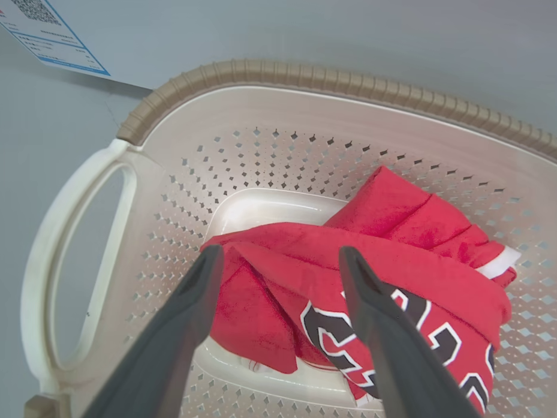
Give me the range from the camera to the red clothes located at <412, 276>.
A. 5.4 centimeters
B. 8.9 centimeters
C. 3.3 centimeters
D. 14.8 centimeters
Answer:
D
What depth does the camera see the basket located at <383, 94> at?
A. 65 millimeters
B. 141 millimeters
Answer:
B
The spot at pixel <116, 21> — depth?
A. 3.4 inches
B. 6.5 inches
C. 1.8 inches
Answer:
B
